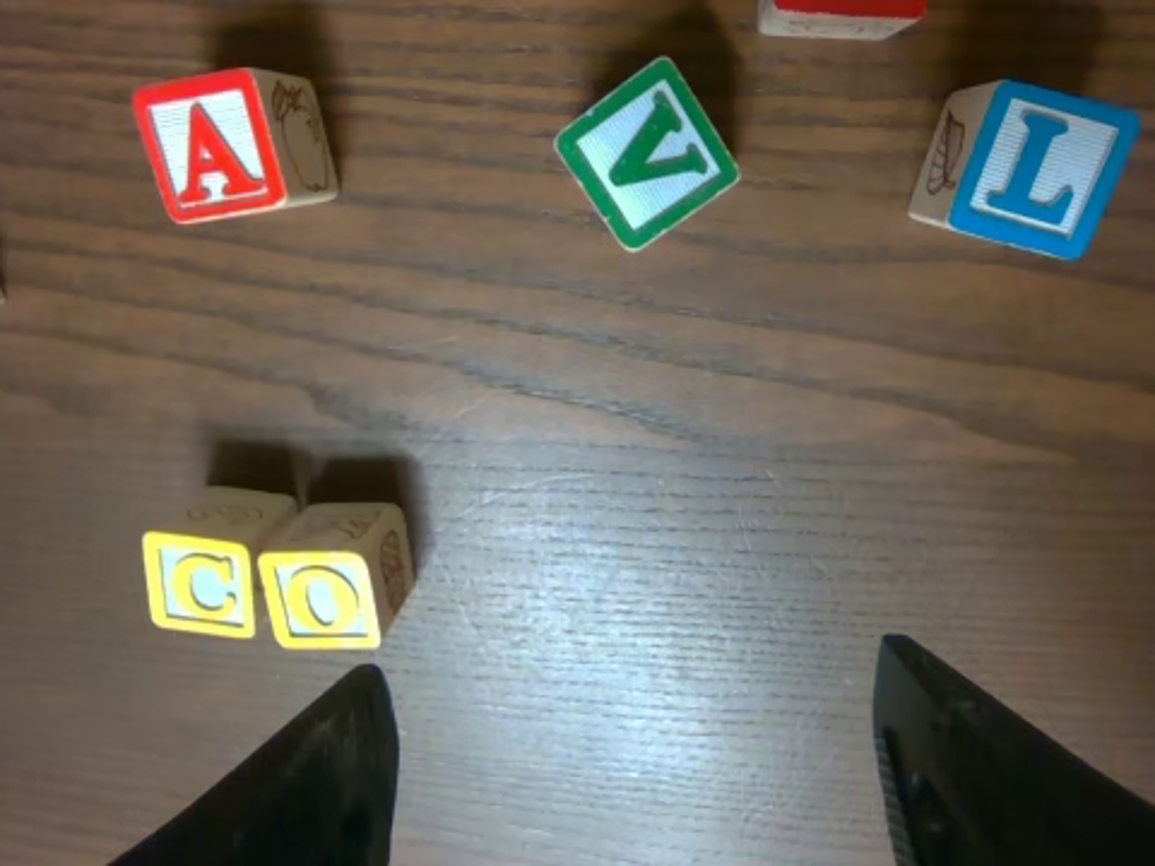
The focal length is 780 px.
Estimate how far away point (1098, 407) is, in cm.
20.3
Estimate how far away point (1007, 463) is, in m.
0.210
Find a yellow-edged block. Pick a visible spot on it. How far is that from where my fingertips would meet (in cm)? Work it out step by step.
Where the fingertips would meet: pixel (609, 716), depth ~ 9.5 cm
Yellow-edged block: pixel (338, 568), depth ~ 20.3 cm
Ahead = object depth - fingertip depth = 20.3 - 9.5 = 10.8 cm
Right of the fingertips ~ -7.1 cm
Down from the fingertips ~ 0.2 cm
Straight-line distance = sqrt(ahead**2 + right**2 + down**2) = sqrt(10.8**2 + (-7.1)**2 + 0.2**2) = 12.9 cm
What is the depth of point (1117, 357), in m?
0.198
